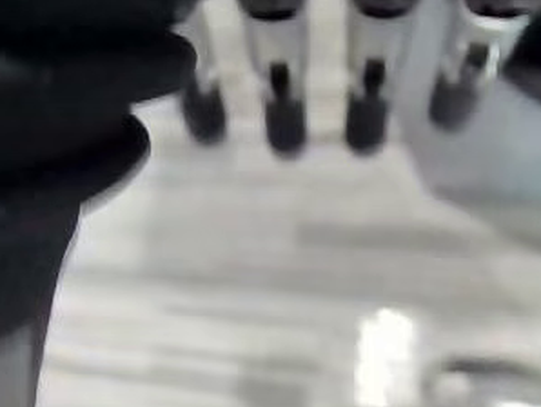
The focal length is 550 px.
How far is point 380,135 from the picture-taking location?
14.8 centimetres

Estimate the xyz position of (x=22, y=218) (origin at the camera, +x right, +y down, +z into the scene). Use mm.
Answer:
(-26, 2, 63)

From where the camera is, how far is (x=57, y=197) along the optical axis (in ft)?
0.211

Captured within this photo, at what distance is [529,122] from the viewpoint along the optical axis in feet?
0.599

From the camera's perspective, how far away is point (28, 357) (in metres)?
0.075

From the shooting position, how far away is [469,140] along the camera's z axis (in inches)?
7.96

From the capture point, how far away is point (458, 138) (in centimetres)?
20.4

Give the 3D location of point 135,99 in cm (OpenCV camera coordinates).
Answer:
(-1.5, -1.2, 6.3)

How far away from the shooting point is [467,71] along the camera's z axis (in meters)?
0.122

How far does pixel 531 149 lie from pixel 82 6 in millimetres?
172

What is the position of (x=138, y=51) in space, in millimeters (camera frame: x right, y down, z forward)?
(-13, -16, 59)

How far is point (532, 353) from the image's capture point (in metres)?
0.197

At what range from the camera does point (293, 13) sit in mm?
131
